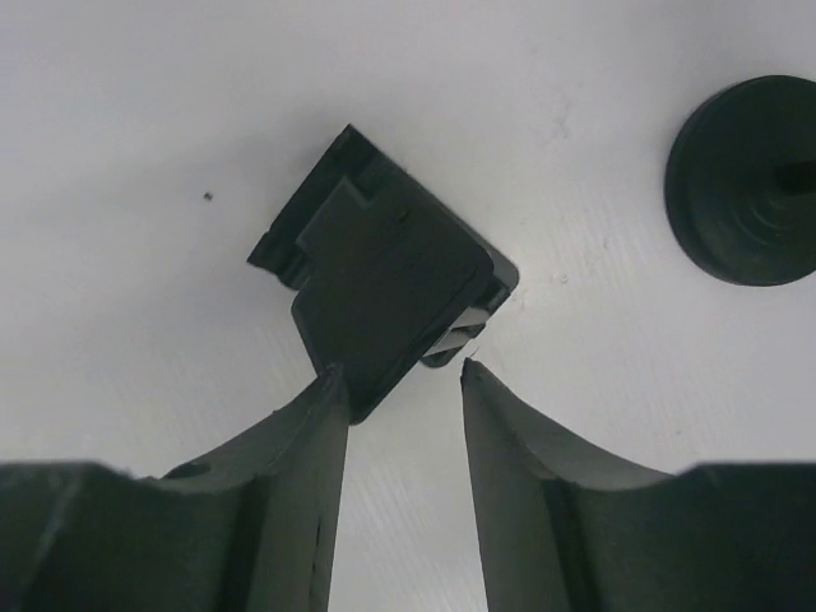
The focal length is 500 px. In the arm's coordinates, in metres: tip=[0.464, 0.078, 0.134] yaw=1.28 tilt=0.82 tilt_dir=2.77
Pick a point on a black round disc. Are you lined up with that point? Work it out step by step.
Black round disc: pixel (755, 128)
Going straight down, the gripper lands at: (402, 365)
Gap right in the picture ≈ 0.192 m
Gap up in the picture ≈ 0.106 m
Picture right, in the arm's axes = (cos(yaw), sin(yaw)) = (cos(1.28), sin(1.28)) = (0.287, 0.958)
Picture up, in the arm's axes = (-sin(yaw), cos(yaw)) = (-0.958, 0.287)
Move = gap right × picture right + gap up × picture up = 0.192 × (0.287, 0.958) + 0.106 × (-0.958, 0.287) = (-0.046, 0.214) m
Goal = tip + move = (0.464, 0.078) + (-0.046, 0.214) = (0.418, 0.292) m
Length of the move = √((-0.046)² + 0.214²) = 0.219 m
Lined up (within 0.02 m)? 0.219 ≥ 0.02, so no
